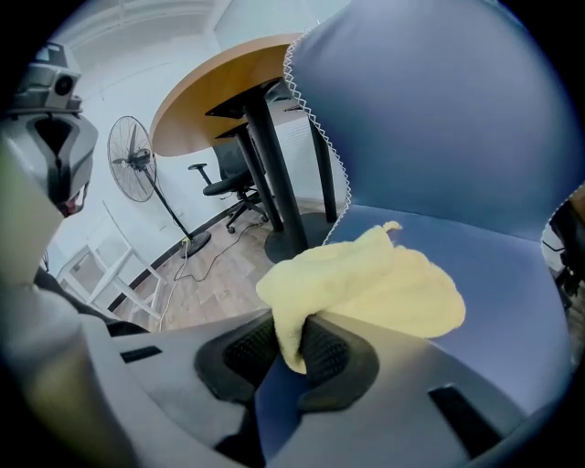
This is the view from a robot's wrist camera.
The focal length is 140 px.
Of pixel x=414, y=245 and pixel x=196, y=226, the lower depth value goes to pixel x=414, y=245.
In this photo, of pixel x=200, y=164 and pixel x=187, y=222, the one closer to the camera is pixel x=200, y=164.
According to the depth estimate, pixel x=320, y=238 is 0.840 m from the camera.
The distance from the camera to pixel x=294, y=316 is 0.094 m.
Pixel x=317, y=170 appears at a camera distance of 1.173 m.
